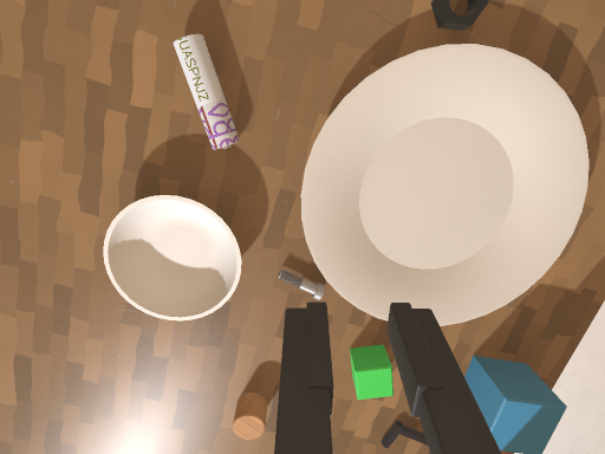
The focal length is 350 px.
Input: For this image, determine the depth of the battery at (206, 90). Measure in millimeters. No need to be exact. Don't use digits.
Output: two hundred eight millimetres
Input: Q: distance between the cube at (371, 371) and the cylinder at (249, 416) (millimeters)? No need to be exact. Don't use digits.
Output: one hundred four millimetres
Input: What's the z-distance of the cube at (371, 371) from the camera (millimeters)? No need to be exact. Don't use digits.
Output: two hundred sixty-two millimetres
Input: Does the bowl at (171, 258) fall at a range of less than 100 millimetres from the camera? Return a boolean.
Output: false
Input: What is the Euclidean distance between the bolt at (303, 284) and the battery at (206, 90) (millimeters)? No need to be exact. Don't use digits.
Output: one hundred forty-six millimetres
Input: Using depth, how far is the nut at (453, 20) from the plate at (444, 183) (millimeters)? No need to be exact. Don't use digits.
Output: one hundred millimetres
